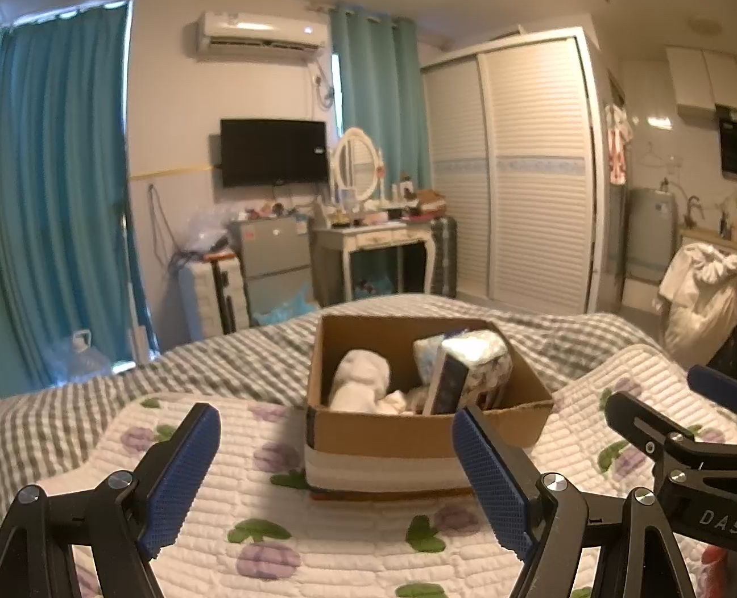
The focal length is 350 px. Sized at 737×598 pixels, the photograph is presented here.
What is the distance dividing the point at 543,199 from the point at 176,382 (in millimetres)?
2336

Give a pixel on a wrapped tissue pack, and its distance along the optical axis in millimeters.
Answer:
(472, 361), 318 millimeters

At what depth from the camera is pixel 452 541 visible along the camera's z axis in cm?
24.3

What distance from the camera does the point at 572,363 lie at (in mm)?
461

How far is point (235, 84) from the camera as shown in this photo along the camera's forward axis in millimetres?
1805

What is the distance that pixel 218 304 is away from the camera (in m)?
1.657

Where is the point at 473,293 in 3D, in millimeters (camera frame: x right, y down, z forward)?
(854, -47, 2769)

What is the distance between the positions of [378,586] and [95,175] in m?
2.205

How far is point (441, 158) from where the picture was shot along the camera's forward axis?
2.726 meters

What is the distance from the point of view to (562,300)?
2131 mm

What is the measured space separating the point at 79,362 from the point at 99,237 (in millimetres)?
816

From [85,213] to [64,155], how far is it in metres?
0.390

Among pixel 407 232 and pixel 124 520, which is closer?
pixel 124 520

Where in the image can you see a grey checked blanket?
(24,418)

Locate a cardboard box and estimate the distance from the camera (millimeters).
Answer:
(392, 438), 253 millimeters

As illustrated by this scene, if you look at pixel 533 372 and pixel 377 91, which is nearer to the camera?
pixel 533 372

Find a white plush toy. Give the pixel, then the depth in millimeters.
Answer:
(358,381), 368 millimeters

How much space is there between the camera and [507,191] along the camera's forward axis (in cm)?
230.6

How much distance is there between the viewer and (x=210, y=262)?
160.2 cm

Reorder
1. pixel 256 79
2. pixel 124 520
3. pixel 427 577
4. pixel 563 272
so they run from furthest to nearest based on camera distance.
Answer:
pixel 563 272, pixel 256 79, pixel 427 577, pixel 124 520

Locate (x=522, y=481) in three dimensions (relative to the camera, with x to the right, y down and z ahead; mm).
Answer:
(42, 47, 77)
